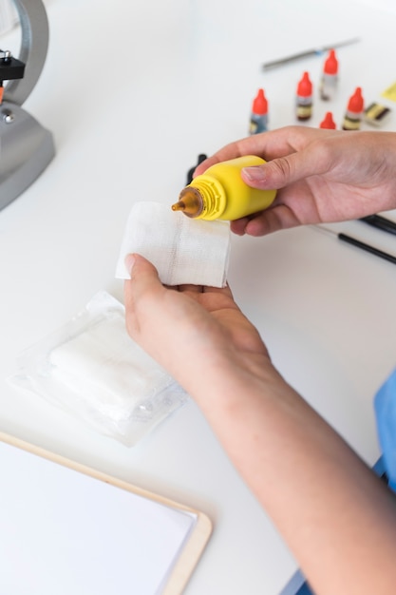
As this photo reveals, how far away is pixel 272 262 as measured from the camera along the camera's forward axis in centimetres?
81

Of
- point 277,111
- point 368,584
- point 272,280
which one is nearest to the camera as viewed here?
point 368,584

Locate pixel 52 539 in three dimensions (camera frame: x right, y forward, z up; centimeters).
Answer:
(-13, 56, -21)

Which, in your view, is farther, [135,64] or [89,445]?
[135,64]

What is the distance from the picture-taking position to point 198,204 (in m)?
0.68

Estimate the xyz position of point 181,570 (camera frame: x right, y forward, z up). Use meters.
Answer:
(-0.01, 0.54, -0.23)

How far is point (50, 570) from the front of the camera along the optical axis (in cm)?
54

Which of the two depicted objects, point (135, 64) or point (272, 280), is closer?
point (272, 280)

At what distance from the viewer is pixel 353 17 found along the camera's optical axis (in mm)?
1221

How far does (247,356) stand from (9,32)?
2.79 ft

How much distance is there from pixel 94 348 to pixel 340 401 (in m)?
0.26

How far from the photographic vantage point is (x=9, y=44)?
3.64ft

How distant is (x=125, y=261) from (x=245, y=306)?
0.55ft

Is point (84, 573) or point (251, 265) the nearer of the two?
point (84, 573)

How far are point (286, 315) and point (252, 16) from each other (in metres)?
0.73

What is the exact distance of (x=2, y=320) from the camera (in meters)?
0.73

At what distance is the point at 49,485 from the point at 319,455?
0.25 meters

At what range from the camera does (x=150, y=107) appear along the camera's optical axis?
3.36ft

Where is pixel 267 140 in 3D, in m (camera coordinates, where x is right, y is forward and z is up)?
(0.09, 0.80, 0.20)

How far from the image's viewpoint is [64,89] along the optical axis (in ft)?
3.45

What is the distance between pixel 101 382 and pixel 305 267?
1.00ft

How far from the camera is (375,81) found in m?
1.08

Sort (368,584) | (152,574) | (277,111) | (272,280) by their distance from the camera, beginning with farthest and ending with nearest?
(277,111) > (272,280) > (152,574) > (368,584)
